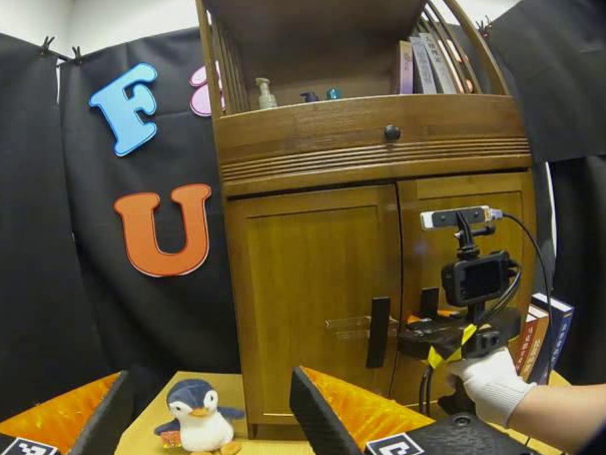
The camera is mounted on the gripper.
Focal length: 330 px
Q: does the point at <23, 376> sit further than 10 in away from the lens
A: Yes.
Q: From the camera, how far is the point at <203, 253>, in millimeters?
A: Depth: 899 mm.
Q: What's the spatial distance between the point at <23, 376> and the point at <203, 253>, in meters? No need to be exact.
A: approx 0.67 m
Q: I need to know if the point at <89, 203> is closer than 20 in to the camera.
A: No.
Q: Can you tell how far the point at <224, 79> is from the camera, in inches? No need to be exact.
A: 22 in from the camera.
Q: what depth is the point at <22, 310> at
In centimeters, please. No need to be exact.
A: 56 cm or so.
